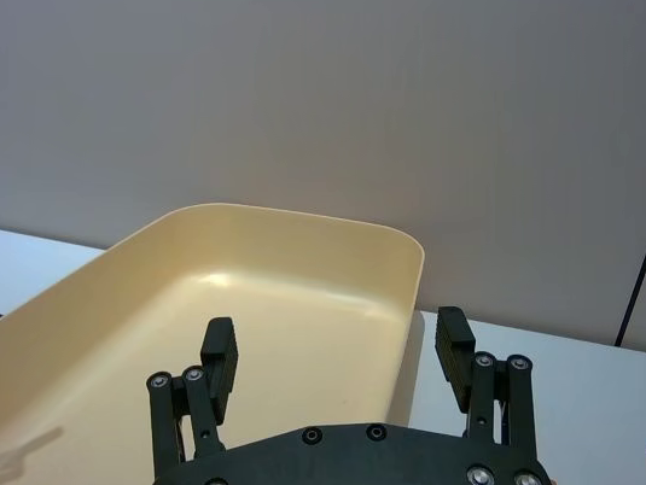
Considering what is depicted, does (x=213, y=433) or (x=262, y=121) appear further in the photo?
(x=262, y=121)

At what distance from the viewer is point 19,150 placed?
0.535 metres

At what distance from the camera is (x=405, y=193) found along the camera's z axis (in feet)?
1.348

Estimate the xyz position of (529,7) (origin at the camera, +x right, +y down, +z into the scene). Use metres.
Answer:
(0.142, -0.161, 0.318)

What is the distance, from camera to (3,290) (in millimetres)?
488

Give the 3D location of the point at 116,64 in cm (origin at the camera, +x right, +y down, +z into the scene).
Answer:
(-19.6, -16.9, 44.3)

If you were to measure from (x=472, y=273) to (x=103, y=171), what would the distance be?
1.297 feet

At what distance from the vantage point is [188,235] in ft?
1.541

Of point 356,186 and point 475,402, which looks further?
point 356,186

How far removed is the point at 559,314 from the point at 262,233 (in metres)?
0.281

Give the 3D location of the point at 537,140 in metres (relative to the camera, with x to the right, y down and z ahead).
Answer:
(0.163, -0.077, 0.356)

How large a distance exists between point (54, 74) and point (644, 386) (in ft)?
1.968

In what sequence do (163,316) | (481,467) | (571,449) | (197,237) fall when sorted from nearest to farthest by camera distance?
(481,467) → (571,449) → (163,316) → (197,237)

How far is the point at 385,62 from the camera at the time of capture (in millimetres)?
365

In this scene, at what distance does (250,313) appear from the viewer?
17.45 inches

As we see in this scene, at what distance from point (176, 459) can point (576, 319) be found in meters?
0.384

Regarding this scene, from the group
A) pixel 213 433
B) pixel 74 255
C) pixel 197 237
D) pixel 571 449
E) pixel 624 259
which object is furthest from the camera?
pixel 74 255

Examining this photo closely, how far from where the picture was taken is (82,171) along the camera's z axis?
0.520 m

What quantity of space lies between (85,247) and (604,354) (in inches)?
21.73

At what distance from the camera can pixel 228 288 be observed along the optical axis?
47.5 centimetres

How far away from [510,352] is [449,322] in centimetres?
26.3

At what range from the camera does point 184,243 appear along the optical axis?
0.469 m

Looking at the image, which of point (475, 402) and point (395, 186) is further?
point (395, 186)
